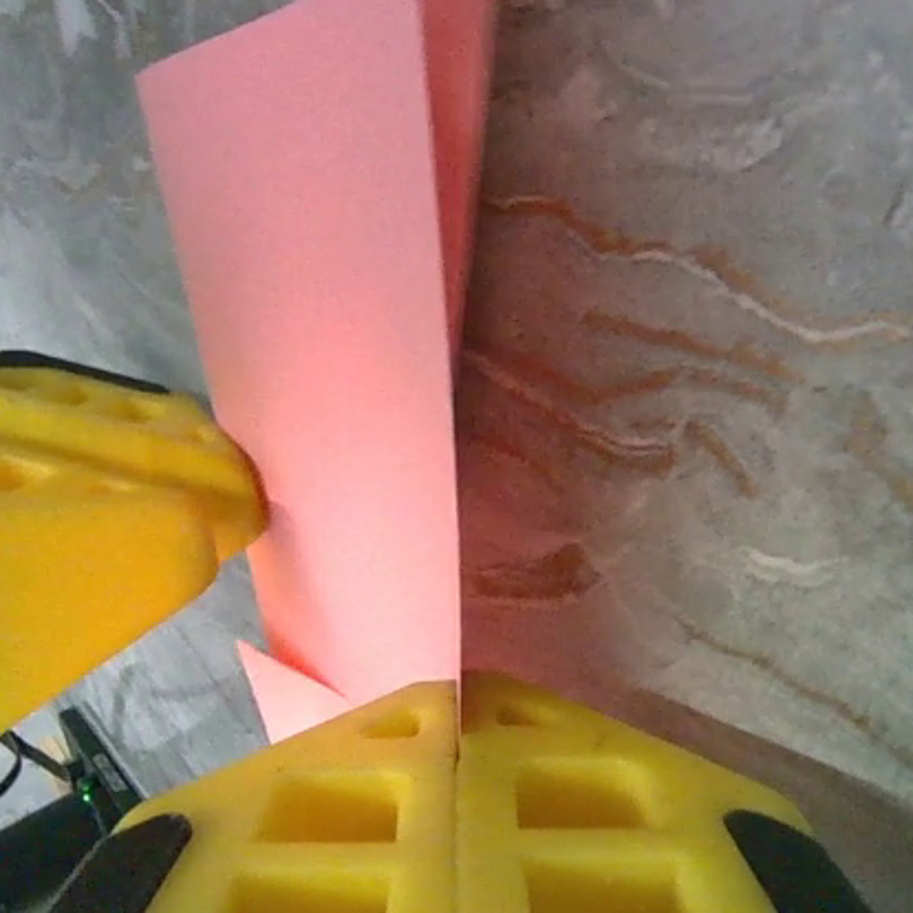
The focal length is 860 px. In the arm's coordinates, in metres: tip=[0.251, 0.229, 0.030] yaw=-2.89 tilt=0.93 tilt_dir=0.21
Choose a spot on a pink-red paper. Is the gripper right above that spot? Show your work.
Pink-red paper: pixel (316, 133)
Spot straight below the gripper: (572, 653)
Error right in the image: about -0.039 m
Error up in the image: about 0.057 m
Image right, in the arm's axes = (cos(yaw), sin(yaw)) = (cos(-2.89), sin(-2.89)) = (-0.969, -0.249)
Image up, in the arm's axes = (-sin(yaw), cos(yaw)) = (0.249, -0.969)
Move = error right * image right + error up * image up = -0.039 * (-0.969, -0.249) + 0.057 * (0.249, -0.969) = (0.052, -0.046) m
Goal = tip + move = (0.251, 0.229) + (0.052, -0.046) = (0.303, 0.183) m
Length of the move = sqrt(0.052^2 + (-0.046)^2) = 0.069 m
Lined up (within 0.02 m)? 0.069 >= 0.02, so no
